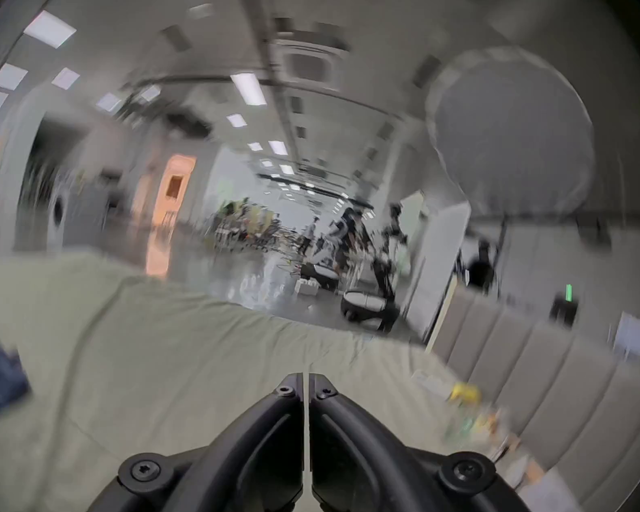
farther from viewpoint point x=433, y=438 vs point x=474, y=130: Point x=474, y=130
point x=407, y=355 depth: 0.855 m
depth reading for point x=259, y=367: 0.578 m
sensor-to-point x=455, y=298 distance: 0.919 m
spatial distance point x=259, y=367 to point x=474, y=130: 1.275 m
